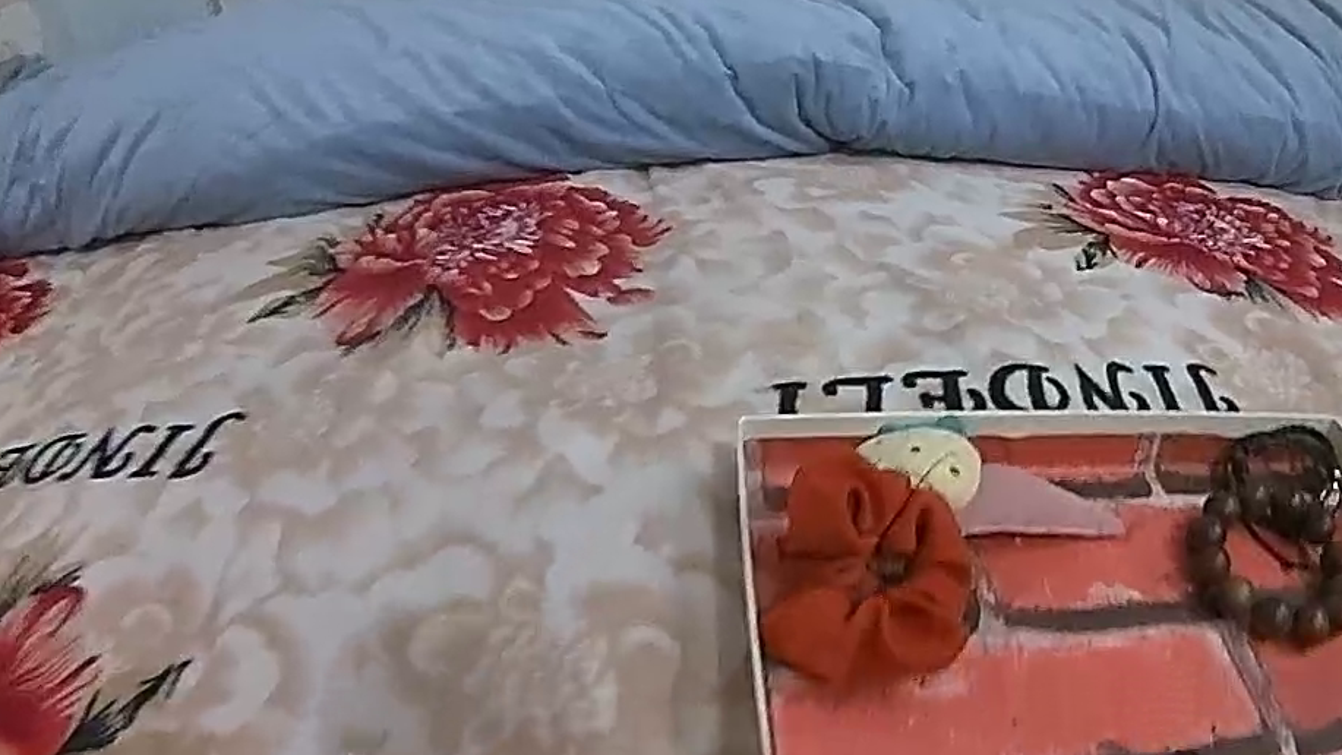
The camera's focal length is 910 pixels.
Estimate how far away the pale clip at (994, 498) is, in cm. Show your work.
Real size ≈ 9.8 cm
Opposite edges: (873, 435), (1068, 536)
Apparent size = √((1068 - 873)² + (536 - 435)²) = 220 px
Distance = focal length × real size / apparent size = 910 × 9.8 / 220 = 40.5 cm
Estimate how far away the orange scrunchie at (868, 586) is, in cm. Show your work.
Real size ≈ 8.1 cm
Opposite edges: (775, 552), (977, 607)
Apparent size = √((977 - 775)² + (607 - 552)²) = 209 px
Distance = focal length × real size / apparent size = 910 × 8.1 / 209 = 35.3 cm
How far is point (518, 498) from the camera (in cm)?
41.2
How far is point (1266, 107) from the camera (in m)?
0.71
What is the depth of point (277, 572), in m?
0.37
